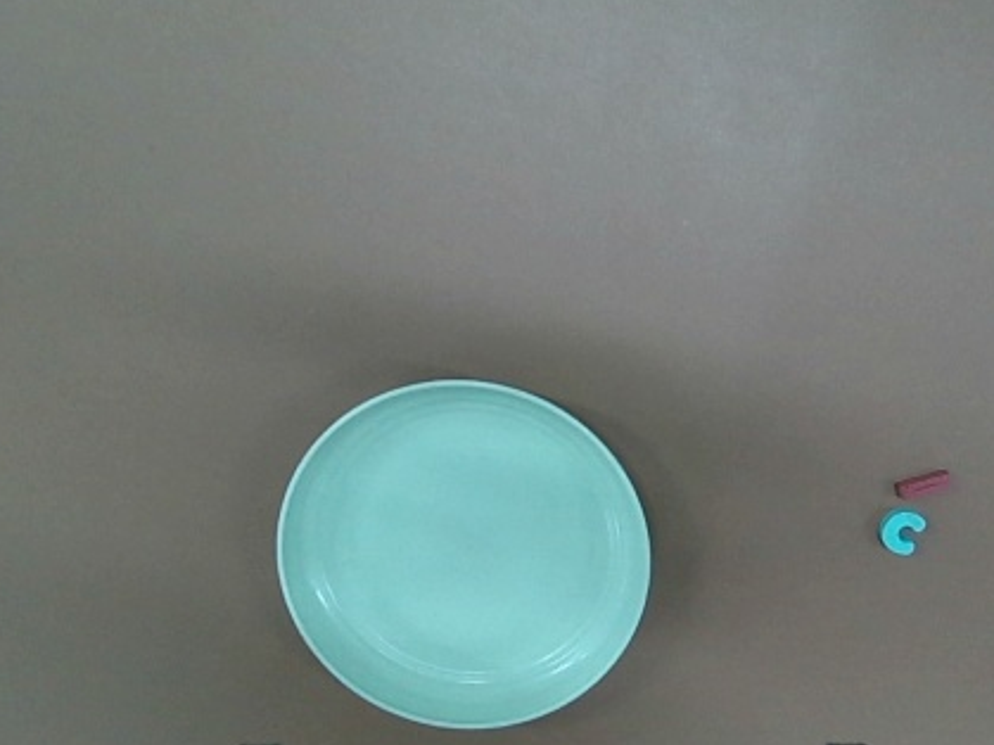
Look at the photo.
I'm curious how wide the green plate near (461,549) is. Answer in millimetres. 196mm, roughly.
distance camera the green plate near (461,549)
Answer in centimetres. 50.5cm.
